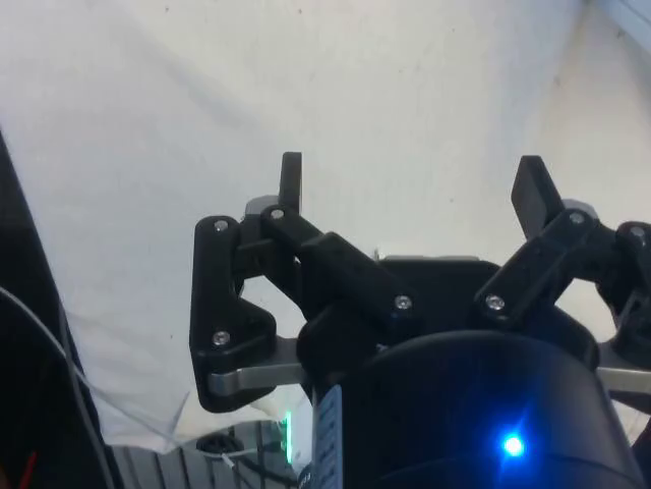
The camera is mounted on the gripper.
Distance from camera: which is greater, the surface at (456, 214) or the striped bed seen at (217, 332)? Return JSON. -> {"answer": null}
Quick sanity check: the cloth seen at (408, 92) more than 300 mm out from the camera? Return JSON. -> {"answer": true}
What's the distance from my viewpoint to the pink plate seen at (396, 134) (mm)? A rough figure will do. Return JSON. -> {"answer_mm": null}
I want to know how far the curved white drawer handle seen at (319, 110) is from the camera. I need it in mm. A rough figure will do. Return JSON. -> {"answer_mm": null}
